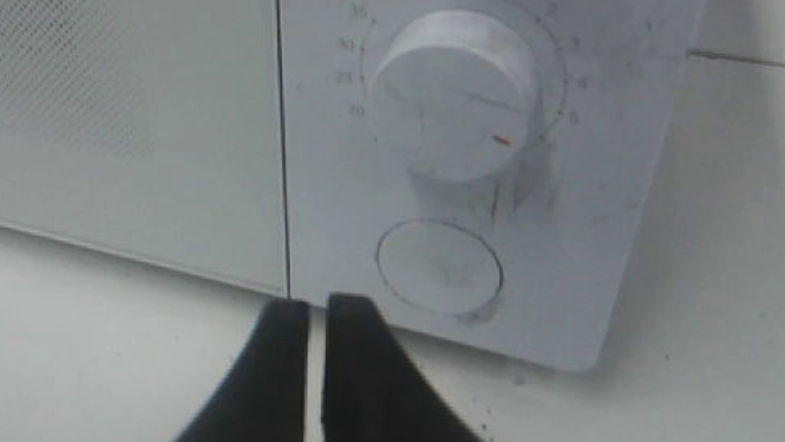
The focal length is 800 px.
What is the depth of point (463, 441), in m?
0.079
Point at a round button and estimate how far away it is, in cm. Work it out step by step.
Position in the image: (440, 268)
Edges: (377, 247), (499, 288)
Apparent span = sqrt((499 - 377)^2 + (288 - 247)^2) = 129 px
True span ≈ 3.6 cm
Depth = focal length * true span / apparent span = 800 * 3.6 / 129 = 22.3 cm
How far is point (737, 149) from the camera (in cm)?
35.0
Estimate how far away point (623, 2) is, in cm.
16.9
